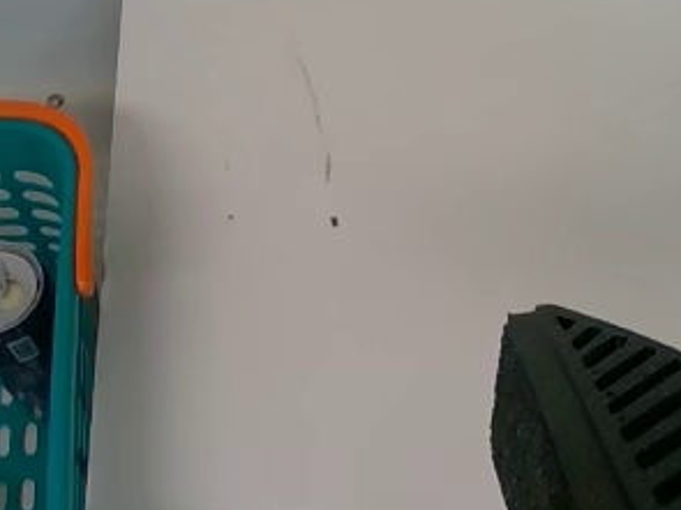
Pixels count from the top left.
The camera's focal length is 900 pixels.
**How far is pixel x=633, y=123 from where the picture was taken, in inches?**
21.0 in

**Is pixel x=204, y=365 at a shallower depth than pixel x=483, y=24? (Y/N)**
Y

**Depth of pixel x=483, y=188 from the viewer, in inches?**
20.1 in

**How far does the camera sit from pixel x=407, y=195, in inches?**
20.0 in

